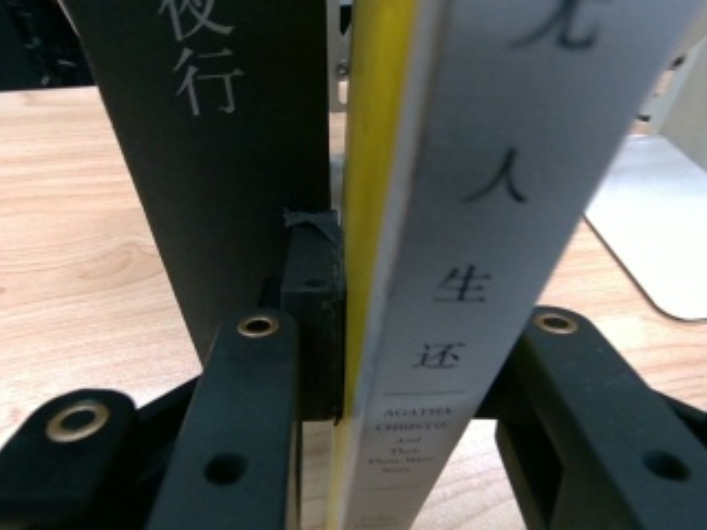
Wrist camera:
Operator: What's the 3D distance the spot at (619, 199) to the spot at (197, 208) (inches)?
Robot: roughly 8.6 inches
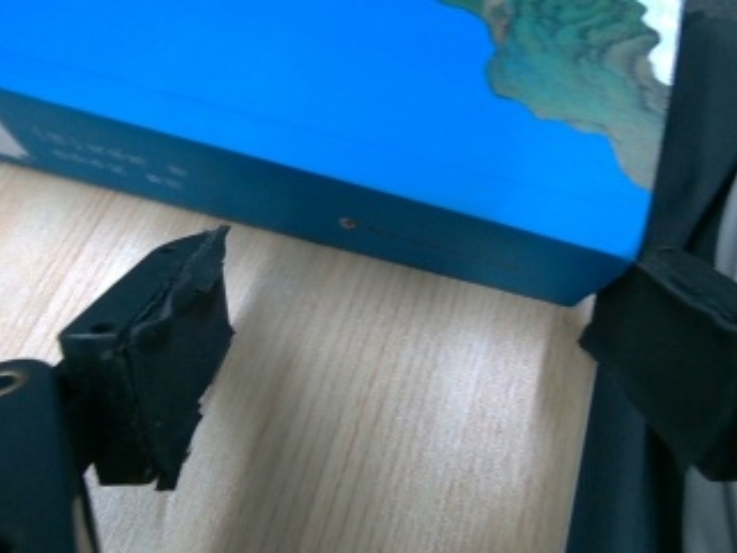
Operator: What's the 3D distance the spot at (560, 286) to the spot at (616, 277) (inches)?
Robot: roughly 0.6 inches
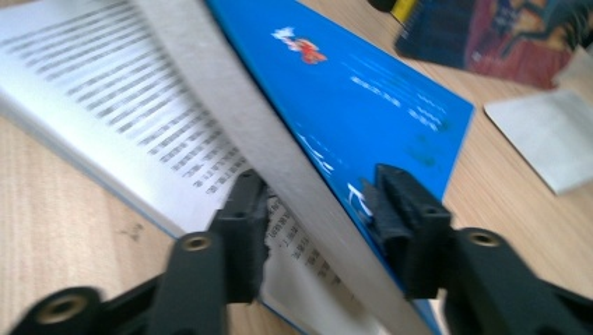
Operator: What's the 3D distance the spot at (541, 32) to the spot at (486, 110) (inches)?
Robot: roughly 3.8 inches
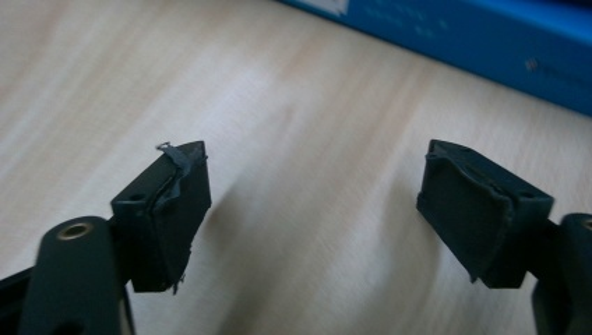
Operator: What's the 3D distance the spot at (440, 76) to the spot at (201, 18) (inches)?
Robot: roughly 4.3 inches
